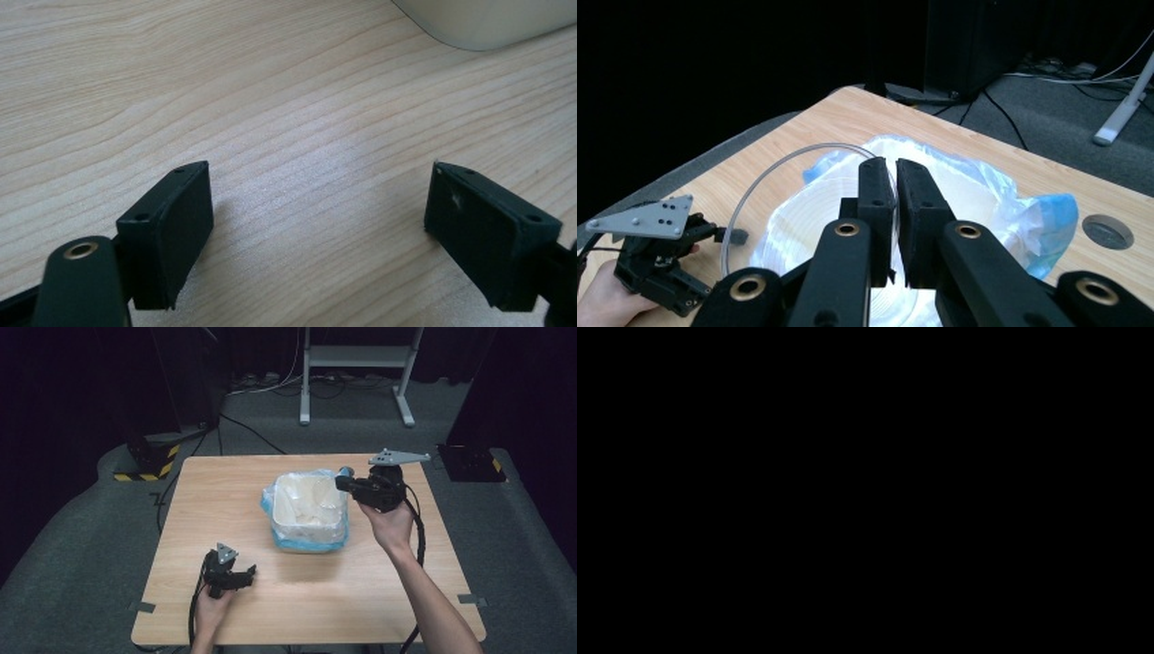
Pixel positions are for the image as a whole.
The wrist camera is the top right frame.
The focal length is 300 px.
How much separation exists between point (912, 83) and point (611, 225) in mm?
1693

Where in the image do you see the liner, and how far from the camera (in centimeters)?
(1012, 197), 20.8 centimeters

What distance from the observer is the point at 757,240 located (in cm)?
41.5

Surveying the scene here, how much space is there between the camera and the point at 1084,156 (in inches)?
51.17

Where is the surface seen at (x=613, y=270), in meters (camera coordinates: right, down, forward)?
(-0.277, 0.117, 0.323)

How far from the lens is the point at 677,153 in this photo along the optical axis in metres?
1.147

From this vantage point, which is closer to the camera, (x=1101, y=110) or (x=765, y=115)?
(x=765, y=115)

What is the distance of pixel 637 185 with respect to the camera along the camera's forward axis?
1.111m

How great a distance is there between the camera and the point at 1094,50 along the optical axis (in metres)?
1.700

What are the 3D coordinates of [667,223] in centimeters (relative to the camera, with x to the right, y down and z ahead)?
(-19.7, 5.8, 29.3)

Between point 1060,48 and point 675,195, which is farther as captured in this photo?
point 1060,48

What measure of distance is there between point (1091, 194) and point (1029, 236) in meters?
0.265

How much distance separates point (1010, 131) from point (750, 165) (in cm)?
135.4

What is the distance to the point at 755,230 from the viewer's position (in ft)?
1.401

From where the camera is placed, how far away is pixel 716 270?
388mm

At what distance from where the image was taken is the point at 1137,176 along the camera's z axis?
3.908ft

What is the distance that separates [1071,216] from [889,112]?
0.424 metres

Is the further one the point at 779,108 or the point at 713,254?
the point at 779,108
